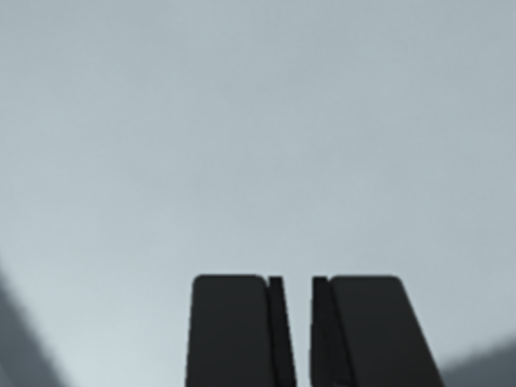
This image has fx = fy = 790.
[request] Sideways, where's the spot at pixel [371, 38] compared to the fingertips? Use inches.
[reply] Just about 1 in right.
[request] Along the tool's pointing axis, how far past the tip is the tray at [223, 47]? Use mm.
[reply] Something like 98 mm.
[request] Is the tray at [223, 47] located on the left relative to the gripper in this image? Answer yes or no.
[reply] yes
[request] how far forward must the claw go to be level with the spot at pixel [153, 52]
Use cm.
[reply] About 10 cm.
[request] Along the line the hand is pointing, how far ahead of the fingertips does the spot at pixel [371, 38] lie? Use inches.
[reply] 4 in forward.
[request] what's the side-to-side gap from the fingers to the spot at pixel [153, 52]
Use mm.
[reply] Something like 28 mm left.
